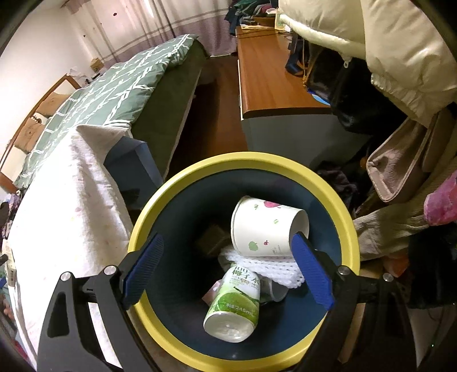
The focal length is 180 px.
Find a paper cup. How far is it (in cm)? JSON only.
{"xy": [264, 227], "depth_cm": 18.7}
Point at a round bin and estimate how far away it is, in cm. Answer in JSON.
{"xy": [203, 194], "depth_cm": 21.7}
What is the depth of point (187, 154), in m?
1.257
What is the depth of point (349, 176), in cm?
48.9
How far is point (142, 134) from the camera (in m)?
0.664
